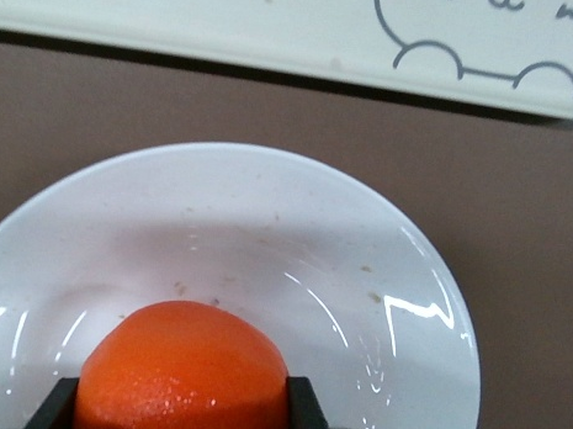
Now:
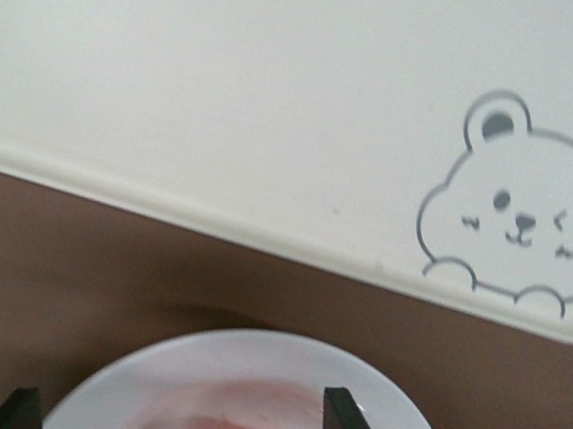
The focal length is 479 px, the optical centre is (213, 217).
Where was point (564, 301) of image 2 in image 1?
out of view
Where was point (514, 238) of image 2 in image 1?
[501, 3]
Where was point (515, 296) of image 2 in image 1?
[514, 79]
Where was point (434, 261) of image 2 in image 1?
[405, 48]
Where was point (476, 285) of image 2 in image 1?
[463, 72]
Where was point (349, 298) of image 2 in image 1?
[308, 113]
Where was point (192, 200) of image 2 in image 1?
[91, 9]
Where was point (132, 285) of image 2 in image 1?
[39, 132]
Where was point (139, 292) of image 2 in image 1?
[50, 140]
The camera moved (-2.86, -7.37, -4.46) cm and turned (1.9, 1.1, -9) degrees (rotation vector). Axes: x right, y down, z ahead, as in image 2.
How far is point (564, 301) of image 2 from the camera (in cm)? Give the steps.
Match in image 1: out of view, so can't triangulate
Estimated depth ~ 25.3 cm
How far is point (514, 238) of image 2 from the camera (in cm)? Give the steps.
Match in image 1: (501, 3)
Lens distortion: small
Without the rotation = (501, 3) rotated by (-1.9, -1.1, 9) degrees = (513, 70)
Parallax in y = 70 - 238 = -168 px
Pixels from centre = 70 - 217 = -147 px
Depth = (focal length * move down - pixels from centre * move ahead) / parallax = (479 * (-7.37) - (-147) * (-4.46)) / (-168) = (-3530.23 - 655.62) / (-168) = -4185.85 / (-168) = 24.9 cm
